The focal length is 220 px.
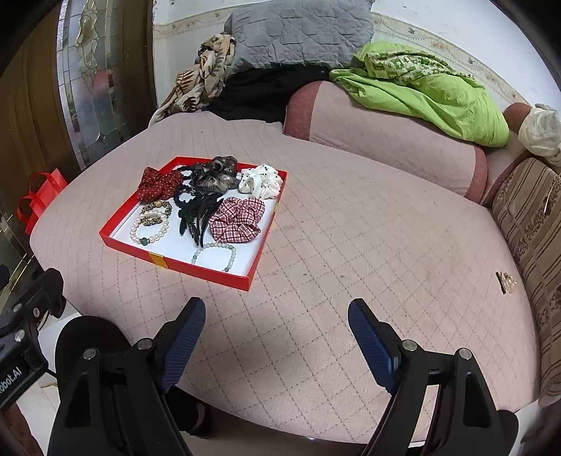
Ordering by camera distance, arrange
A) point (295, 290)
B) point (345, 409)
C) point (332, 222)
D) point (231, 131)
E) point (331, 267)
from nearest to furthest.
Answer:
point (345, 409), point (295, 290), point (331, 267), point (332, 222), point (231, 131)

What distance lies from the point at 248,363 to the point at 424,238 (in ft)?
1.307

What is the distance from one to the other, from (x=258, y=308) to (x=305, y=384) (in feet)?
0.347

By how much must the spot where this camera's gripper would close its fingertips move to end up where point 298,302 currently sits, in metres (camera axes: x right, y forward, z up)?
(0.026, 0.130, -0.037)

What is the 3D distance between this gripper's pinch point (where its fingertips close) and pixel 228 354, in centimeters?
13.0

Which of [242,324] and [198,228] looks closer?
[242,324]

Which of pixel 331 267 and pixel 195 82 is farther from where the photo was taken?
pixel 195 82

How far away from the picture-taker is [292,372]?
20.2 cm

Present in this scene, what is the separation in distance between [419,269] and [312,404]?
277mm

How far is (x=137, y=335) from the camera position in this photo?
0.693 ft

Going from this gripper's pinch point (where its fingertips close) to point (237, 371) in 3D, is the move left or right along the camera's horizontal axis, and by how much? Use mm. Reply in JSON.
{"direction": "left", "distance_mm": 43}

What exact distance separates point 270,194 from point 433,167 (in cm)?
59.3

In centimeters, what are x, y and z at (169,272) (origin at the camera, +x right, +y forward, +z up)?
(-14.4, 26.3, -3.9)

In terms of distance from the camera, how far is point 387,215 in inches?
15.89

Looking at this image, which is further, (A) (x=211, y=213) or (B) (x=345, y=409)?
(A) (x=211, y=213)

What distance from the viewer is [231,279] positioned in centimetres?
24.7

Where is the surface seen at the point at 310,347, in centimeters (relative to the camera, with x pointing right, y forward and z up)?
(3.8, 22.1, -11.8)

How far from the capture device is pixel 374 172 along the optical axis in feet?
1.733

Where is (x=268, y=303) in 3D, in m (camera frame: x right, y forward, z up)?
(-0.010, 0.253, -0.074)

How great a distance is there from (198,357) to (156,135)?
716mm

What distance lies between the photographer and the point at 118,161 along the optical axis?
48.7cm

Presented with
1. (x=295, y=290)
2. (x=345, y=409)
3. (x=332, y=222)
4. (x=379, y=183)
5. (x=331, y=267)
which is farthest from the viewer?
(x=379, y=183)

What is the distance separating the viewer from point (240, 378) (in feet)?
0.641

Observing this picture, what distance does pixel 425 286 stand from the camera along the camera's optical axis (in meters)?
0.290

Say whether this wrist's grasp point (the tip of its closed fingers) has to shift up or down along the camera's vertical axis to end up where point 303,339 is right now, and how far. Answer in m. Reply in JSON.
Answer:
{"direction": "down", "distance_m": 0.073}

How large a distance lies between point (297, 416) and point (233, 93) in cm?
92.1

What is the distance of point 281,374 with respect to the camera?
20.1cm
